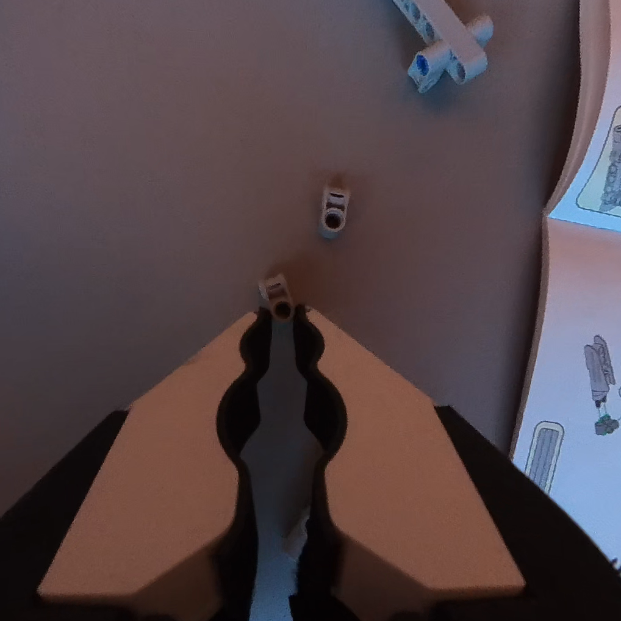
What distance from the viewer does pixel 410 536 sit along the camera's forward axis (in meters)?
0.07

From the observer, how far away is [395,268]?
164 mm

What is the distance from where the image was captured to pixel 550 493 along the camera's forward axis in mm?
157

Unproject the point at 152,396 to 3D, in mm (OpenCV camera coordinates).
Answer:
(-32, 18, 97)

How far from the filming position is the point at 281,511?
0.492 ft

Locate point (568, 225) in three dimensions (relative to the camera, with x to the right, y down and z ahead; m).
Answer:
(0.084, -0.026, 0.169)

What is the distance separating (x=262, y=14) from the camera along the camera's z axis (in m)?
0.17

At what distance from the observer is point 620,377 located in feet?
0.53

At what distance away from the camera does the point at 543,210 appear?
0.17 meters

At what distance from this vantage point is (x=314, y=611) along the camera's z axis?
14.6 centimetres

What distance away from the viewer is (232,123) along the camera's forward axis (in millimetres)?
163
